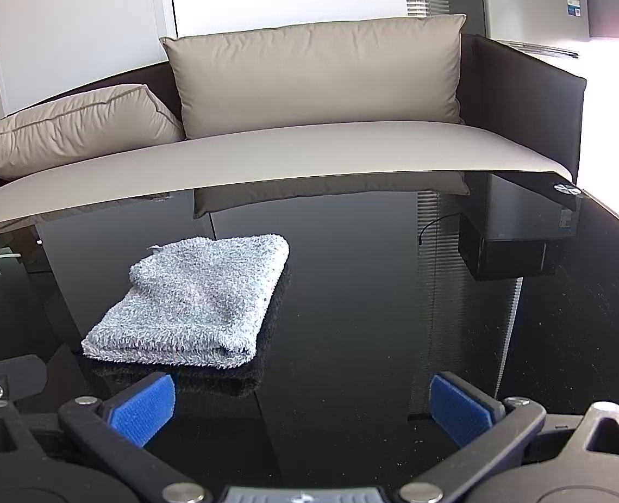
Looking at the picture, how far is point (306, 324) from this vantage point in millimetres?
268

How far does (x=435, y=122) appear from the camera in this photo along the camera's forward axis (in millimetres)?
1143

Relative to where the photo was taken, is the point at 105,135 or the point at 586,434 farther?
the point at 105,135

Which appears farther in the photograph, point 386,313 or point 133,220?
point 133,220

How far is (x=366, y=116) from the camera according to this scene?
1.194 m

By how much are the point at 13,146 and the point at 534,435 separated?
66.30 inches

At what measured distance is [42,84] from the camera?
1.470 meters

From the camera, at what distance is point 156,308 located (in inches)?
11.50

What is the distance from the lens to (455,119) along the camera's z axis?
1.227 m

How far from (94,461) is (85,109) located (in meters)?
1.387

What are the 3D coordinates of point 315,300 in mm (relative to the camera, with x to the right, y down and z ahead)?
(4, 36, 291)

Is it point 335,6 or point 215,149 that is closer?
point 215,149

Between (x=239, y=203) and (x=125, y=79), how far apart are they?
1.205 m

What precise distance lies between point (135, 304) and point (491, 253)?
0.989ft

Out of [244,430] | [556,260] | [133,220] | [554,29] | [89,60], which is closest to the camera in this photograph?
[244,430]

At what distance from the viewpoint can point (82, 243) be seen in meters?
0.465

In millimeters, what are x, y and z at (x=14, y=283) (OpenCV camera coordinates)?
(-357, 31, 394)

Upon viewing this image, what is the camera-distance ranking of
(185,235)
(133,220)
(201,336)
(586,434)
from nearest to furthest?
(586,434)
(201,336)
(185,235)
(133,220)

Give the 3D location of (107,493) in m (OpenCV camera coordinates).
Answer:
(-0.030, 0.035, 0.046)

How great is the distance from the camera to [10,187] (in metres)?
1.177

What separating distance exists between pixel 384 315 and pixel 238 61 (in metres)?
1.126

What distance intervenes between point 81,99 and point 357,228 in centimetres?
122.8

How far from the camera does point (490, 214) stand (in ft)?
1.322
